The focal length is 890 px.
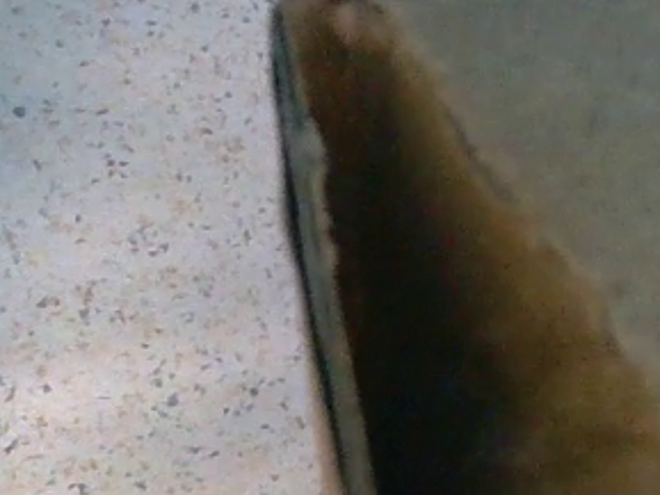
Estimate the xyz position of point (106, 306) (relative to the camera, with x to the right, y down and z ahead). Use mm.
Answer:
(-62, 17, 253)

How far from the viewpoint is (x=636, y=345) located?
5.0 cm

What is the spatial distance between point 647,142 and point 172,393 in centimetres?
22.0

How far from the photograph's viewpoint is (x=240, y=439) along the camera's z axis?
273mm

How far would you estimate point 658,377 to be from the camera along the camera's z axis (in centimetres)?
4.9

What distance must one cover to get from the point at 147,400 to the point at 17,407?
37mm

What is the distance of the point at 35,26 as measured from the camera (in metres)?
0.256

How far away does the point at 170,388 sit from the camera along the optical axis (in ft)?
0.856

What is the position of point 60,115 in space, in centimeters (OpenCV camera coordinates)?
(-7.4, -3.6, 25.6)

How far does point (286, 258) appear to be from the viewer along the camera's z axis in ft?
0.980

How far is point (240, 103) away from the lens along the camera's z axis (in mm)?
297

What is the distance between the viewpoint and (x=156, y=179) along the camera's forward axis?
0.271 meters

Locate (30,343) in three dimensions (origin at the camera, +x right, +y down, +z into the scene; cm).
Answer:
(-7.8, 2.6, 23.7)

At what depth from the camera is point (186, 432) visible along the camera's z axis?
0.261 m
